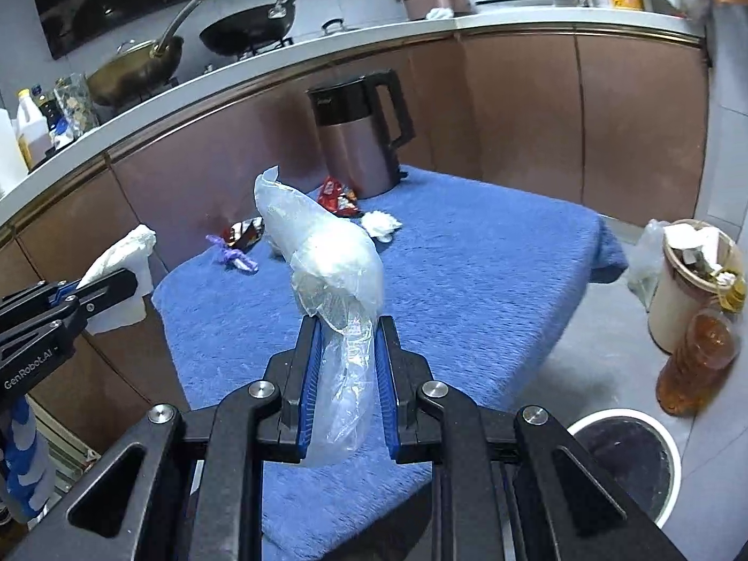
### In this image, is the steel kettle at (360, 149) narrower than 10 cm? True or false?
False

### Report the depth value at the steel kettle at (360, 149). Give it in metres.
It's 0.614 m away.

